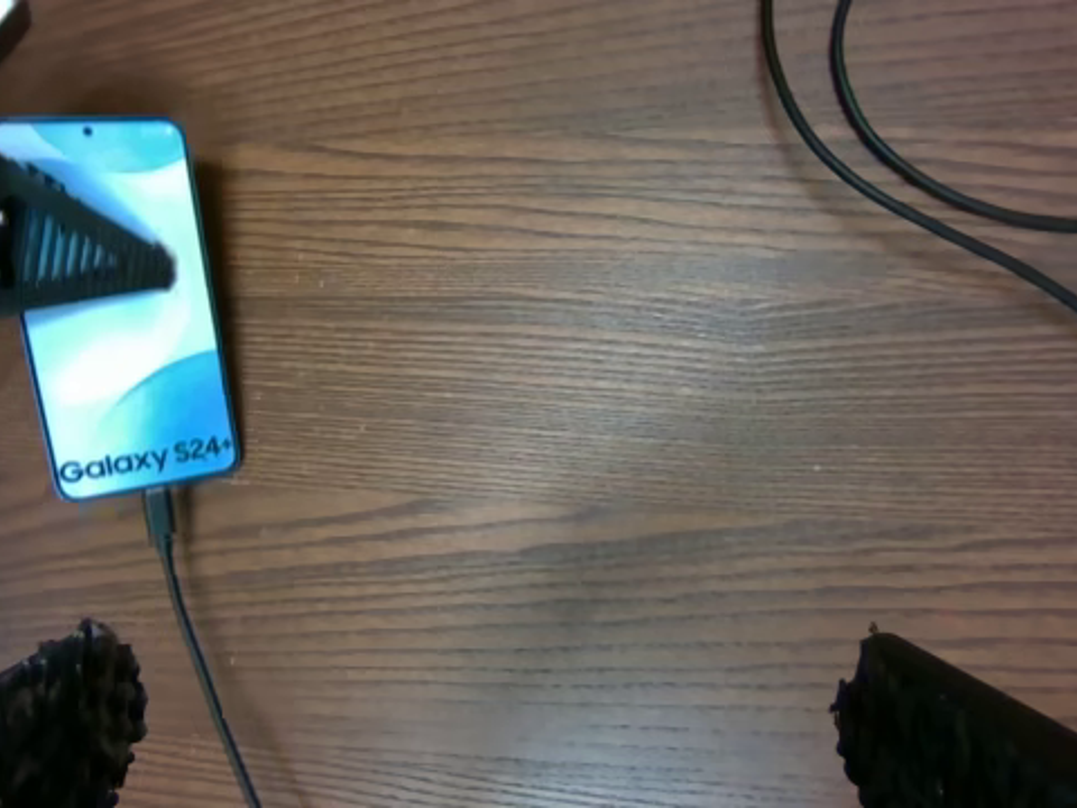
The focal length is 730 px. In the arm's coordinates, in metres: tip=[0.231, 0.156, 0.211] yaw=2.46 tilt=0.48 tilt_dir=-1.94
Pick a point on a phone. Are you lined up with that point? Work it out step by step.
Phone: pixel (122, 351)
Spot straight below the gripper: (587, 494)
Offset right in the image ~ -0.200 m
Offset up in the image ~ 0.062 m
Image right, in the arm's axes = (cos(yaw), sin(yaw)) = (cos(2.46), sin(2.46)) = (-0.777, 0.630)
Image up, in the arm's axes = (-sin(yaw), cos(yaw)) = (-0.630, -0.777)
Move = offset right * image right + offset up * image up = -0.200 * (-0.777, 0.630) + 0.062 * (-0.630, -0.777) = (0.116, -0.174) m
Target = tip + move = (0.231, 0.156) + (0.116, -0.174) = (0.347, -0.018) m
Length of the move = sqrt(0.116**2 + (-0.174)**2) = 0.209 m
Lined up (within 0.02 m)? 0.209 >= 0.02, so no
